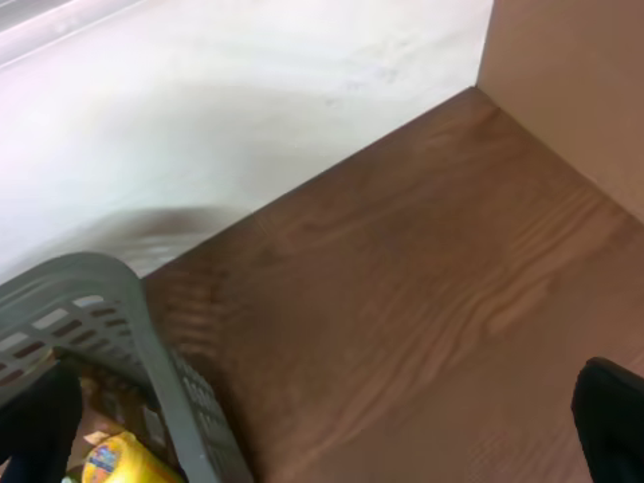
[request] The spot at pixel <447, 273> farther than the spot at pixel <66, 71> by?
[reply] 18.8 cm
[request] please estimate depth for the spot at pixel <314, 369>
[reply] 56.4 cm
[request] Which is the closer of the two, the spot at pixel <113, 75> or the spot at pixel <136, 264>?
[reply] the spot at pixel <113, 75>
[request] distance camera the spot at pixel <486, 196>
[reply] 64.4 cm
